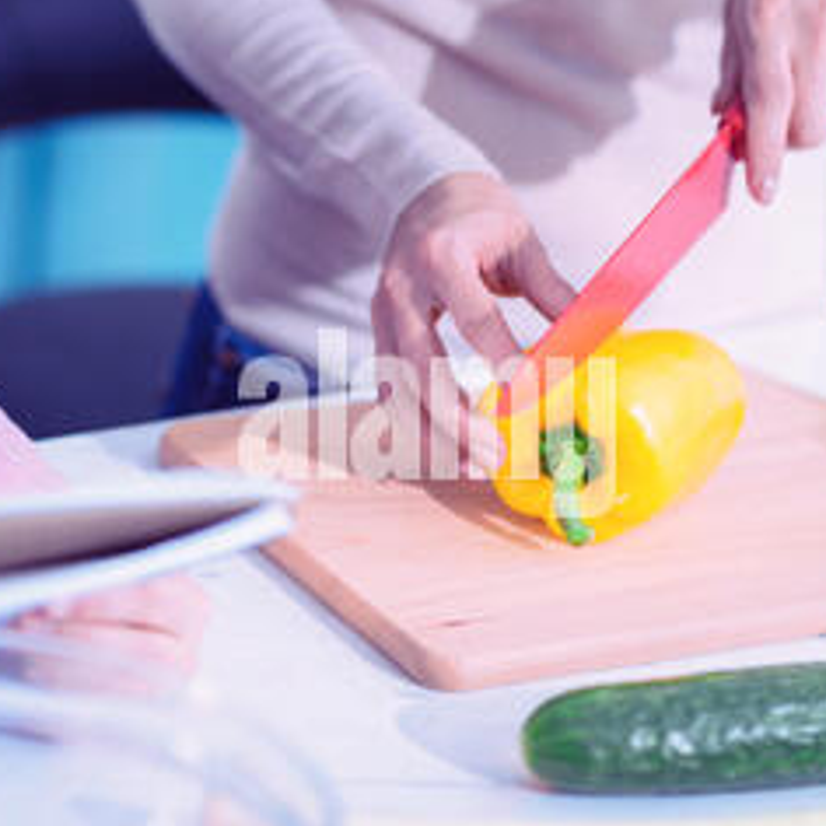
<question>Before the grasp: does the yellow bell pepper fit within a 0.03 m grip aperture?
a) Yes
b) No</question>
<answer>b</answer>
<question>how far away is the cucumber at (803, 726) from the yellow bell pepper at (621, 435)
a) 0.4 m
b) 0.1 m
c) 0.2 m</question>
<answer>c</answer>
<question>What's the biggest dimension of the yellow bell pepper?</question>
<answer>0.1 m</answer>
